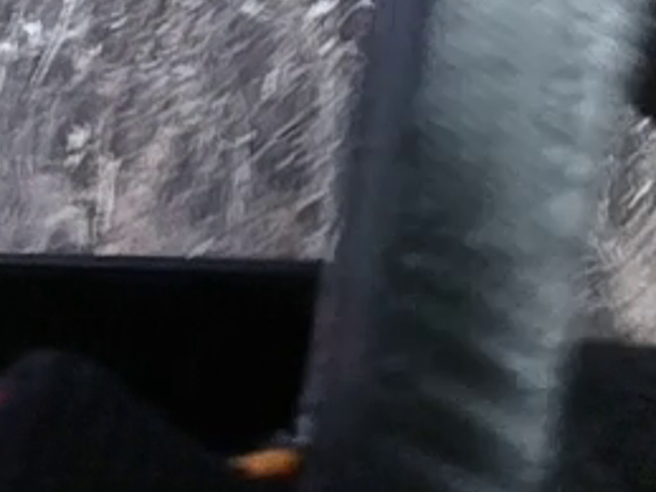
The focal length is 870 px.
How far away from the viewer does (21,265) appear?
38.8 cm

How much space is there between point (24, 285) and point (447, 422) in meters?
0.390

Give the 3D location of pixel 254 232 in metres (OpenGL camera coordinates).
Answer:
(-0.036, 0.007, -0.422)

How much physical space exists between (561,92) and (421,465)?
0.018 metres

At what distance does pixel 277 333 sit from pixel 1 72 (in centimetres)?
32.6

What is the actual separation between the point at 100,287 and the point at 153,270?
0.136ft

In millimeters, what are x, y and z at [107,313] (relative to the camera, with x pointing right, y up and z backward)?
(-100, -30, -384)

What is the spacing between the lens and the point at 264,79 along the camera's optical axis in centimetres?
44.6

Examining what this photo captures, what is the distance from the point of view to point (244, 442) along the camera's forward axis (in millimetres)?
343

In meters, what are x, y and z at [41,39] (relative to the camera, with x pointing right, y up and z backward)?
(-0.190, 0.134, -0.543)

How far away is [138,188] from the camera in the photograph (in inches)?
18.29

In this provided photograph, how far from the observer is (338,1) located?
1.448 ft

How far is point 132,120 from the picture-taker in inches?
18.94

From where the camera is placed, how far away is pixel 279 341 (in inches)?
13.59

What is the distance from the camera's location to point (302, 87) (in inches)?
17.04

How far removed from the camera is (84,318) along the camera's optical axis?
39.0cm

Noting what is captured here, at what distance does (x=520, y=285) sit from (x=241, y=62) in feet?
1.424
